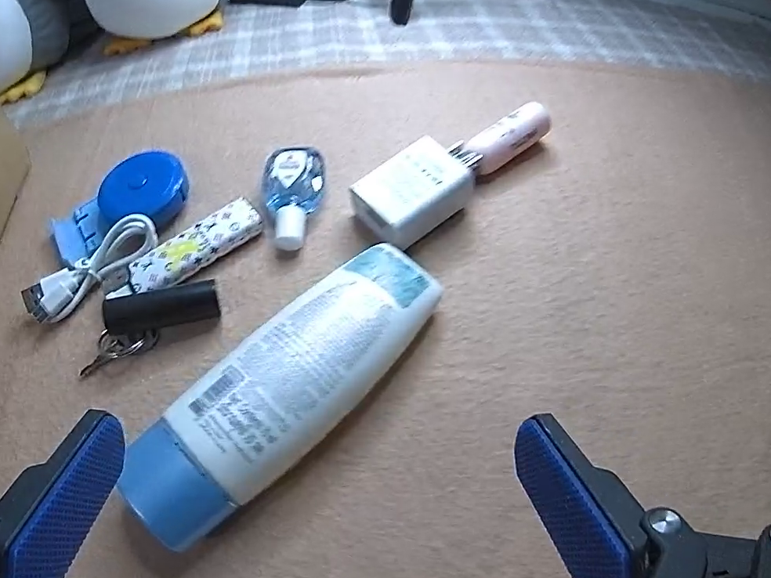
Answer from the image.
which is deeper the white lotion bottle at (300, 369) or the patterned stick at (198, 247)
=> The patterned stick.
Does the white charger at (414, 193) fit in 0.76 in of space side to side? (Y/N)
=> N.
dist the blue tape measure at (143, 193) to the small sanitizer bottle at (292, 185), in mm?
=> Approx. 77 mm.
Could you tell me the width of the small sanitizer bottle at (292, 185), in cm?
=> Approx. 3.0 cm.
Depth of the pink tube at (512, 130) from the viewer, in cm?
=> Approx. 22.9 cm.
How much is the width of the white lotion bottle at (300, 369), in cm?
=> Approx. 4.6 cm.
